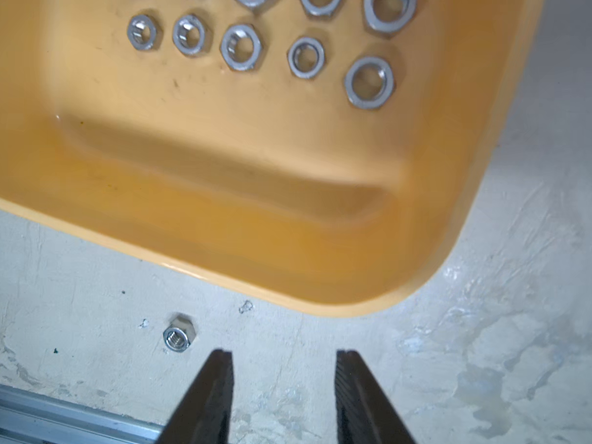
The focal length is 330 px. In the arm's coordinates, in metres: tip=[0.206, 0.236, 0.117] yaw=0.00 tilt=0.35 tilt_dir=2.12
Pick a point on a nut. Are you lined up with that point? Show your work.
Nut: pixel (180, 334)
Going straight down, the gripper lands at: (304, 298)
Error right in the image ≈ -0.094 m
Error up in the image ≈ -0.069 m
Image right, in the arm's axes = (cos(yaw), sin(yaw)) = (cos(0.00), sin(0.00)) = (1.000, 0.000)
Image up, in the arm's axes = (-sin(yaw), cos(yaw)) = (0.000, 1.000)
Move = error right × image right + error up × image up = -0.094 × (1.000, 0.000) + (-0.069) × (0.000, 1.000) = (-0.094, -0.069) m
Goal = tip + move = (0.206, 0.236) + (-0.094, -0.069) = (0.112, 0.167) m
Distance to move = √((-0.094)² + (-0.069)²) = 0.117 m
Lined up (within 0.02 m)? 0.117 ≥ 0.02, so no
